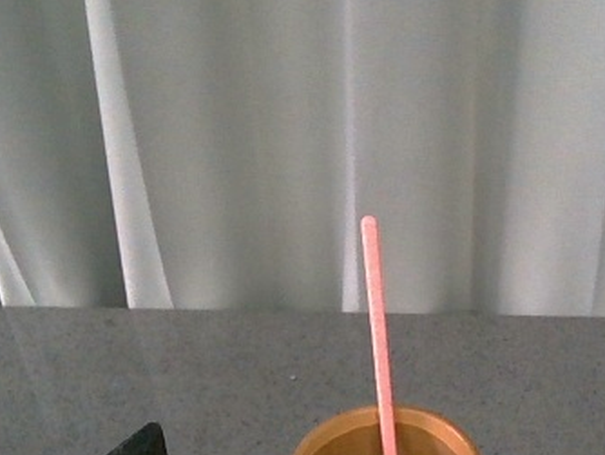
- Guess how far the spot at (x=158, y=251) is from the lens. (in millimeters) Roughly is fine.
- 656 mm.
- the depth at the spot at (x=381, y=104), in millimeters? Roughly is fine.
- 558 mm.
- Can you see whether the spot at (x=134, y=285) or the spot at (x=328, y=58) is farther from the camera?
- The spot at (x=134, y=285).
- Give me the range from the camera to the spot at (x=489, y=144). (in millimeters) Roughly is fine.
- 592 mm.
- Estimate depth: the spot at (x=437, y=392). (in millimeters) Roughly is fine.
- 543 mm.
